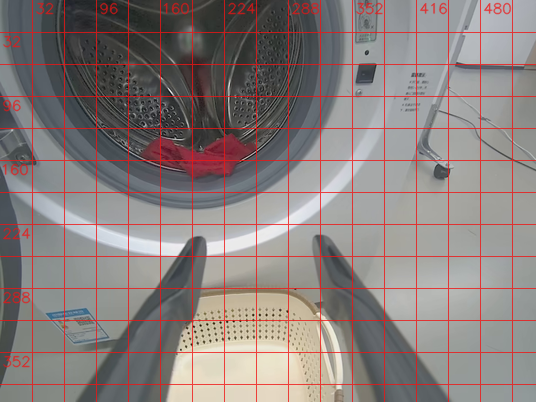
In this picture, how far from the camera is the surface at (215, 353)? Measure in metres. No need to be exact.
0.47 m
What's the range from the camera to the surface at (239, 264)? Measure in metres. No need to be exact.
0.42 m
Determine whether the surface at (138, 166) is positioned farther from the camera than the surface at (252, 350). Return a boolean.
false
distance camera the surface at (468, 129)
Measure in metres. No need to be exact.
1.36 m
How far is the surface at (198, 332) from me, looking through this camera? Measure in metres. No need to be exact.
0.46 m
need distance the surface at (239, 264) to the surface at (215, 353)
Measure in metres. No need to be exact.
0.18 m
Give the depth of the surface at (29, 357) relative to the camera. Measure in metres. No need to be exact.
0.45 m
